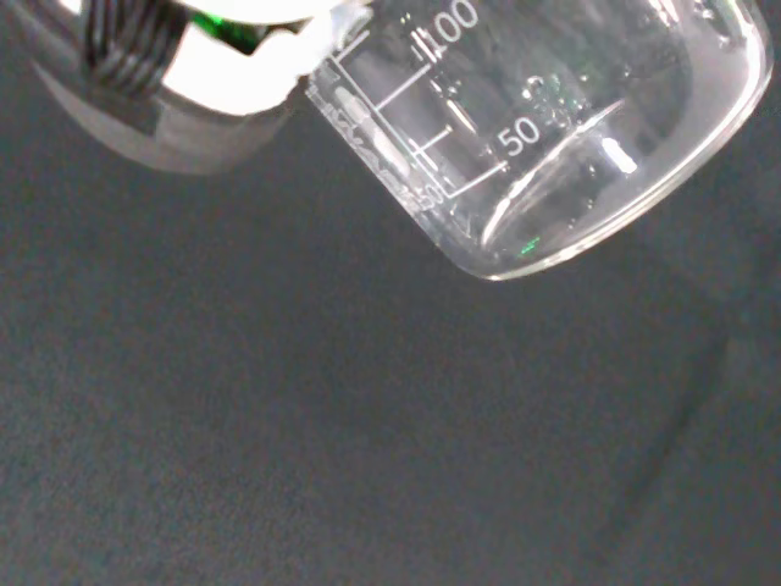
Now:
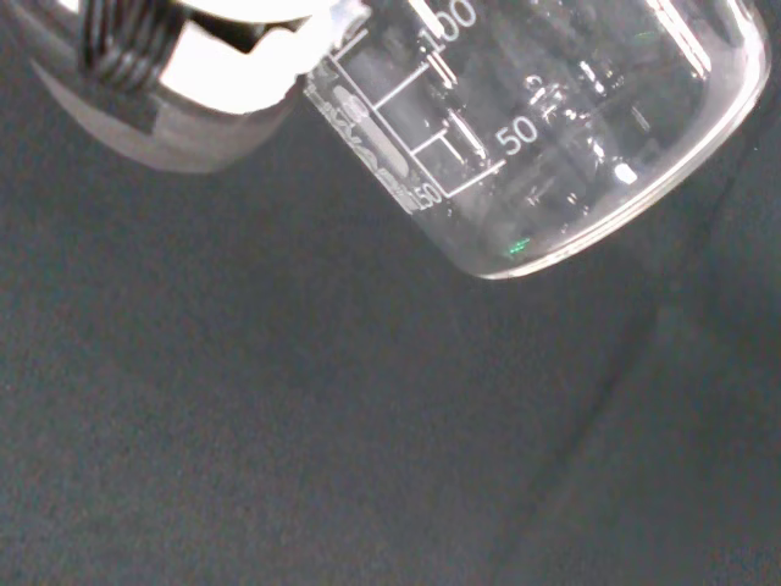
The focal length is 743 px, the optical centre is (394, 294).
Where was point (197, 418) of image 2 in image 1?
[249, 460]
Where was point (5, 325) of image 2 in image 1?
[63, 369]
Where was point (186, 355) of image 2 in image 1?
[237, 396]
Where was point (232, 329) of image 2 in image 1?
[283, 368]
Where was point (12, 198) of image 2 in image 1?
[70, 245]
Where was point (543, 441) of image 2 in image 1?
[612, 484]
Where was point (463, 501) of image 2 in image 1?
[528, 549]
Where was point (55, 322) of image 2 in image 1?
[111, 365]
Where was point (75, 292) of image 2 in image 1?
[129, 335]
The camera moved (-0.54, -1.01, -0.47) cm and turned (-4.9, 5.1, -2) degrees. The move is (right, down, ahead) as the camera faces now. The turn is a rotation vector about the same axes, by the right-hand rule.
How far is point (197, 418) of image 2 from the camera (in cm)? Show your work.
Match in image 1: (249, 460)
Lens distortion: small
With the camera's turn undone = (249, 460) rotated by (4.9, -5.1, 2) degrees = (177, 391)
Disparity in y = 391 − 418 = -27 px
Pixels from centre = 391 − 294 = 97 px
Depth = (focal length × move down − pixels from centre × move ahead) / disparity = (743 × (-1.01) − 97 × (-0.47)) / (-27) = (-750.43 − (-45.59)) / (-27) = -704.84 / (-27) = 26.1 cm
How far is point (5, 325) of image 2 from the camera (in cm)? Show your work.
Match in image 1: (63, 369)
Lens distortion: small
With the camera's turn undone = (63, 369) rotated by (4.9, -5.1, 2) degrees = (-20, 294)
Disparity in y = 294 − 325 = -31 px
Pixels from centre = 294 − 294 = 0 px
Depth = (focal length × move down − pixels from centre × move ahead) / disparity = (743 × (-1.01) − 0 × (-0.47)) / (-31) = (-750.43 − 0) / (-31) = -750.43 / (-31) = 24.2 cm
